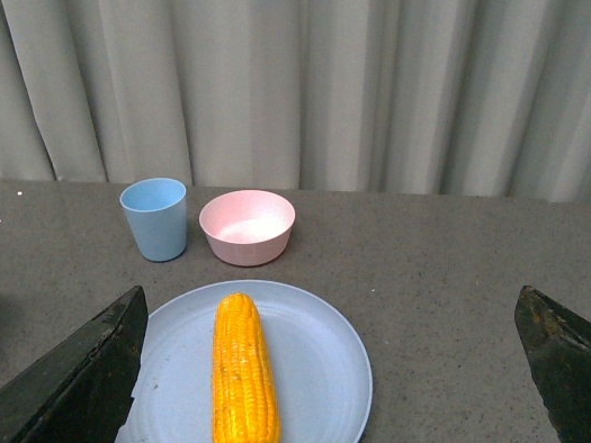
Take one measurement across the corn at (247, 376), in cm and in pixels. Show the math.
Actual size ≈ 4.9 cm
Edge pixels: (212, 376), (272, 376)
Apparent size = 272 - 212 = 60 px
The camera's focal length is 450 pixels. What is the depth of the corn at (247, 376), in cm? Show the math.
Depth = focal length × actual size / apparent size = 450 × 4.9 / 60 = 36.8 cm
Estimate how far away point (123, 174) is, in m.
0.728
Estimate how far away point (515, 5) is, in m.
0.569
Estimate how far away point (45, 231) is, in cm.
61.6
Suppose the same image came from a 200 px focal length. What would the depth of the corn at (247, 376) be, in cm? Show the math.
Depth = focal length × actual size / apparent size = 200 × 4.9 / 60 = 16.3 cm
